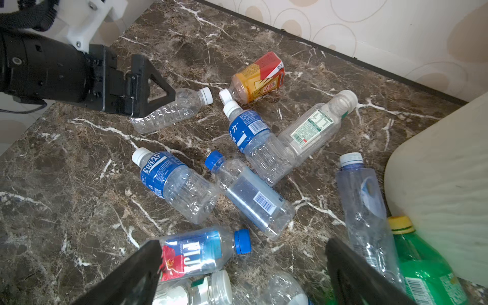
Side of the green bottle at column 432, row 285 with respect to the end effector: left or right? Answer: right
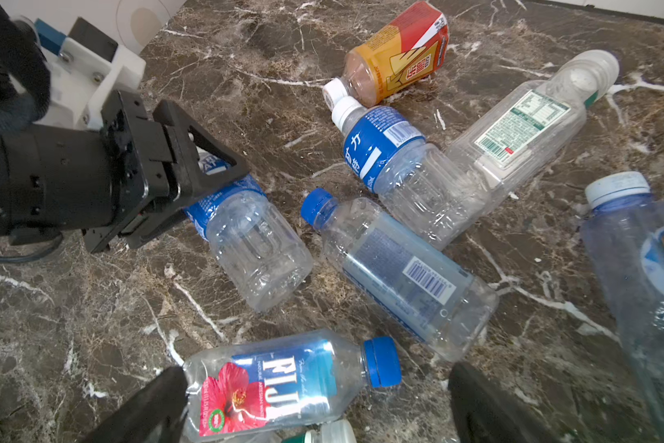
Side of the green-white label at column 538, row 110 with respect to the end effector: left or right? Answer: right
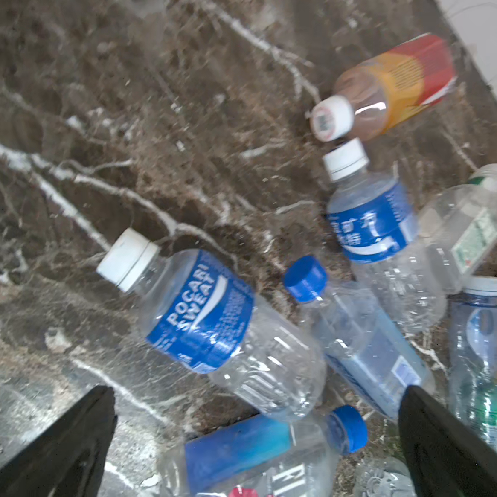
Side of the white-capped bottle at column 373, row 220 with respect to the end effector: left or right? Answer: right
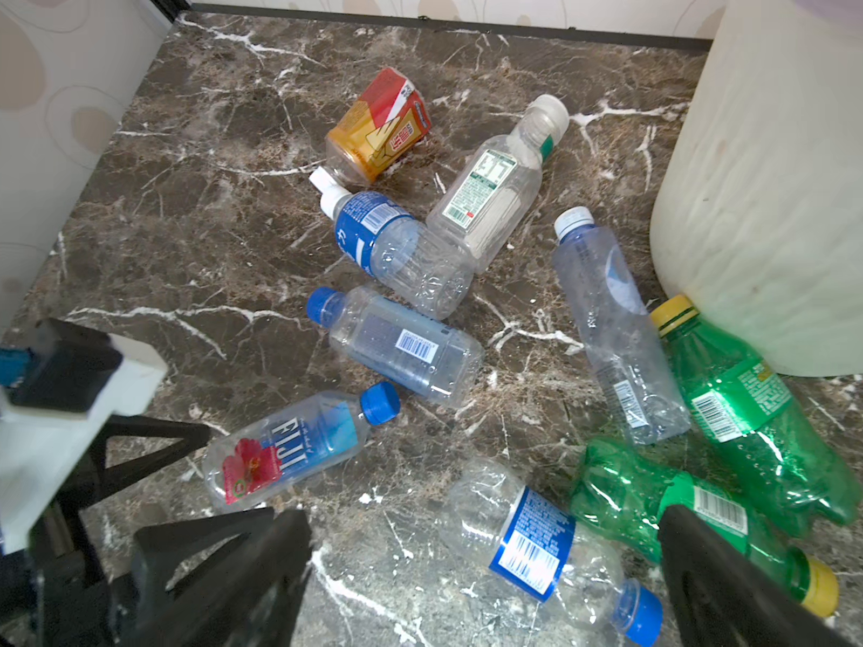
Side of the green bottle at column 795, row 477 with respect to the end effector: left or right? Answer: right
